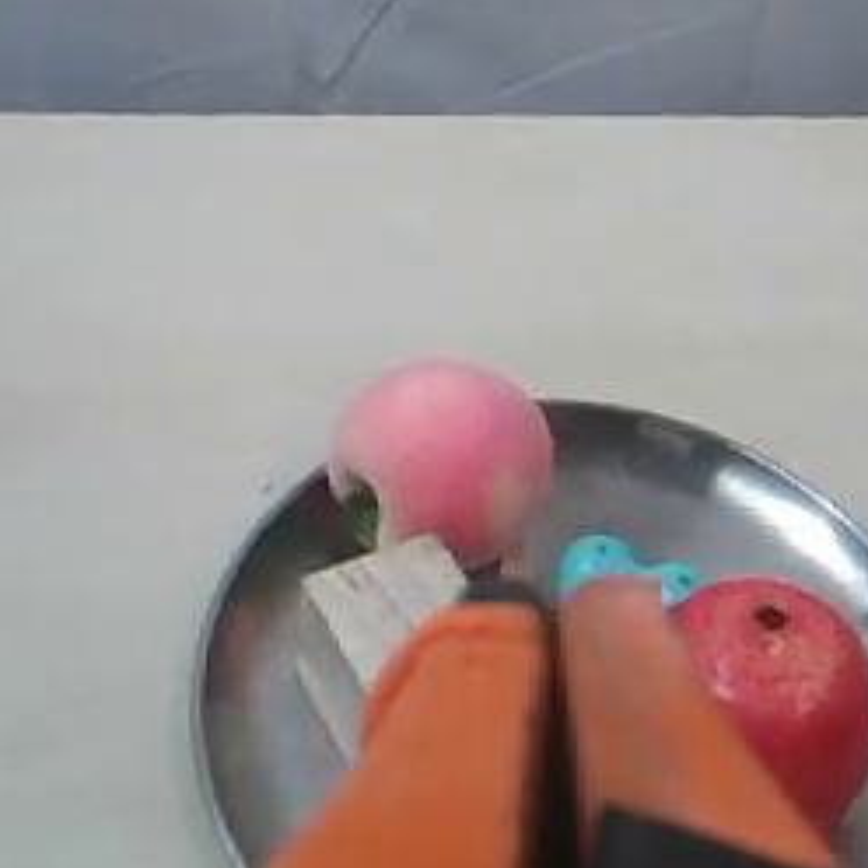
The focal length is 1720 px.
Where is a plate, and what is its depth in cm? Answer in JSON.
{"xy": [656, 481], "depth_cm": 67.1}
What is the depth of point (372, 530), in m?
0.609
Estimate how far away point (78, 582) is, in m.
0.606
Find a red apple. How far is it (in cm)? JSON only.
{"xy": [778, 652], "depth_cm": 53.2}
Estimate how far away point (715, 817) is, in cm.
8.5
